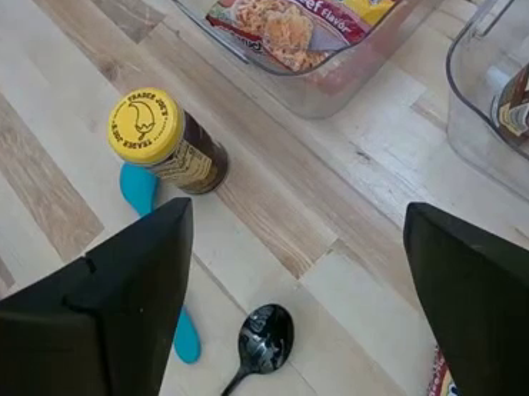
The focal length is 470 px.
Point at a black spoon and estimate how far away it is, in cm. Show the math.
Pixel: (268, 329)
Endpoints: (240, 347), (285, 360)
Size in the image = √((285 − 240)² + (360 − 347)²) = 47 px
Physical size ≈ 3.2 cm
Depth = focal length × physical size / size in the image = 470 × 3.2 / 47 = 32.0 cm
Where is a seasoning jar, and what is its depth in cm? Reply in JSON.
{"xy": [160, 139], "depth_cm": 28.3}
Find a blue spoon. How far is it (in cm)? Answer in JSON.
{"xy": [132, 189], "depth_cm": 38.6}
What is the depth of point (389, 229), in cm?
33.7
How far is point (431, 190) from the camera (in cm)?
33.8
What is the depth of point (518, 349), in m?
0.07
